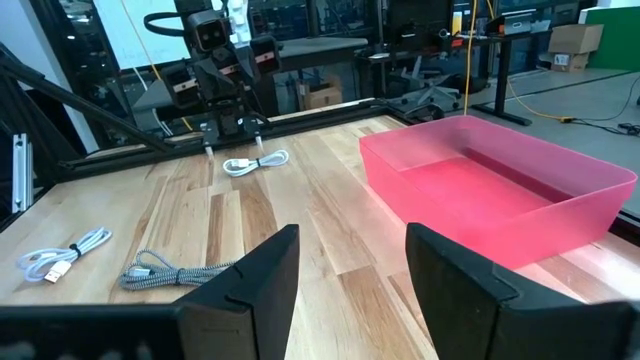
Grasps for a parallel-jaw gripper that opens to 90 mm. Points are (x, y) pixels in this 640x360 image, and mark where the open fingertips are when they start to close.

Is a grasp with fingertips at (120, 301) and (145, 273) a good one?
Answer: No

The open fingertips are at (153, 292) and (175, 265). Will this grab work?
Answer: Yes

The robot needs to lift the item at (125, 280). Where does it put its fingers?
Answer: [[146, 296], [177, 262]]

